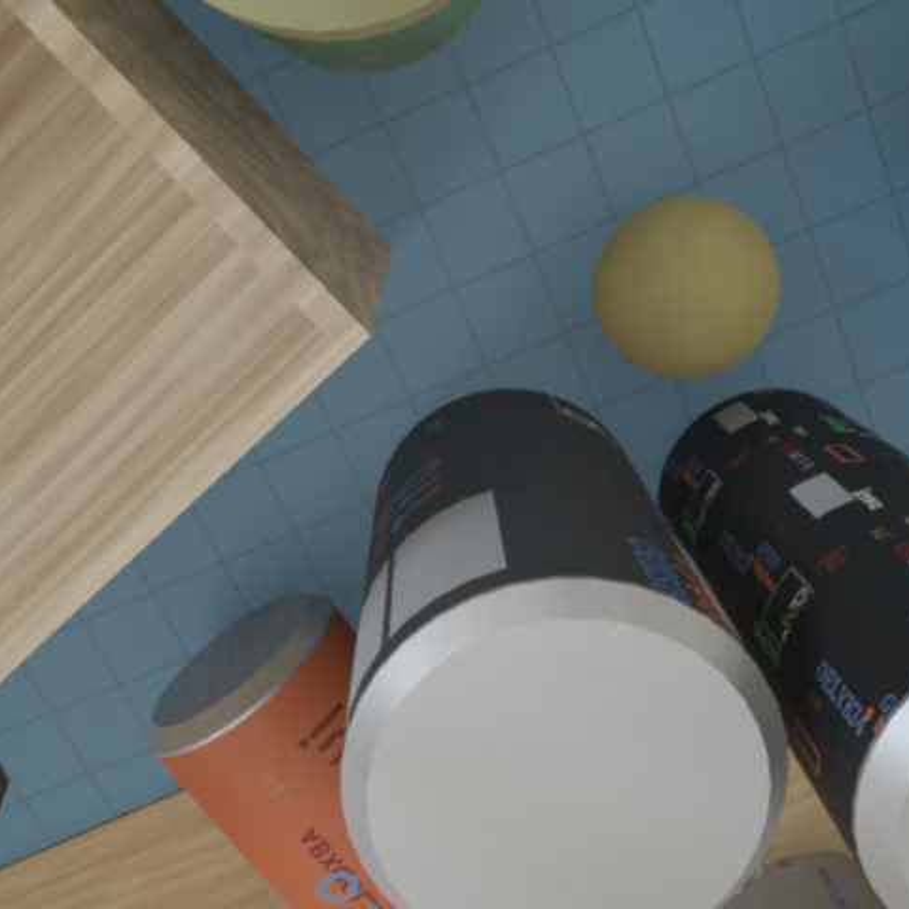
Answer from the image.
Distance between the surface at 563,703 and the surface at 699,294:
10.0 cm
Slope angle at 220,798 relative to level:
27 degrees
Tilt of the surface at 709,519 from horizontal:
90 degrees
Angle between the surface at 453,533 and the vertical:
0 degrees
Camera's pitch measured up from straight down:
17 degrees
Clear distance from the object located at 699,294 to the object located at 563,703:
1.7 cm
